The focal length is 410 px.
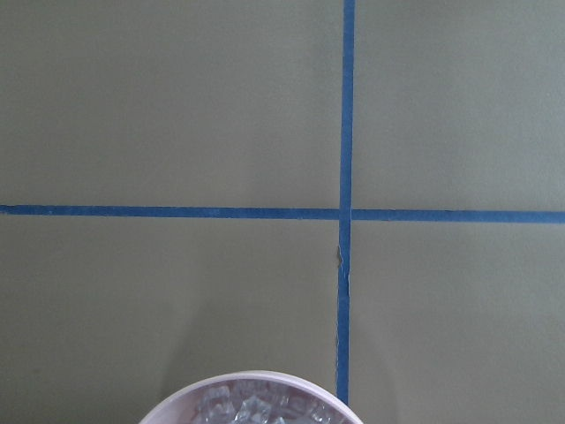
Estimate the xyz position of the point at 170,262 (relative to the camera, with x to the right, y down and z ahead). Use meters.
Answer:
(-0.106, 0.049, 0.383)

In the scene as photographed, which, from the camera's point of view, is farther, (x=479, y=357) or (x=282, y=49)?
(x=282, y=49)

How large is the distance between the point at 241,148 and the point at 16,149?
0.782 feet

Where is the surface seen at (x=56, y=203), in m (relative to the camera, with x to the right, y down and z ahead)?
(-0.226, -0.007, 0.406)

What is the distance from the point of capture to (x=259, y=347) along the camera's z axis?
36.2 cm

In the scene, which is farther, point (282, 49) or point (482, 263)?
point (282, 49)

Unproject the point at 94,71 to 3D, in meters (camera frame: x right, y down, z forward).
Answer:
(-0.193, -0.142, 0.418)

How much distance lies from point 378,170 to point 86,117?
11.59 inches

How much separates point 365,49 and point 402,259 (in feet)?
0.645

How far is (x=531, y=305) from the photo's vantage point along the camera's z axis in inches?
13.22

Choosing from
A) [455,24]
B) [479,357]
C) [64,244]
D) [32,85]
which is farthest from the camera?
[32,85]

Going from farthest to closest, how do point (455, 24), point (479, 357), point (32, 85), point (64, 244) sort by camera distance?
1. point (32, 85)
2. point (64, 244)
3. point (455, 24)
4. point (479, 357)

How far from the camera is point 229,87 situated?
39.5 cm

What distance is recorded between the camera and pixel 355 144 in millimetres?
371

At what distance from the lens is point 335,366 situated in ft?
1.151

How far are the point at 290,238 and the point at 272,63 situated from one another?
0.553ft

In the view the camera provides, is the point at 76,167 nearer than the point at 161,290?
No

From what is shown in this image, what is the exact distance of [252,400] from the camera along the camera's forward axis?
0.298m

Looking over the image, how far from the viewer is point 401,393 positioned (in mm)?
341

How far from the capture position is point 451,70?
367 mm

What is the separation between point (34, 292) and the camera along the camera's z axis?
0.398 metres

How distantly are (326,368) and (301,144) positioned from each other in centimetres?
20.0
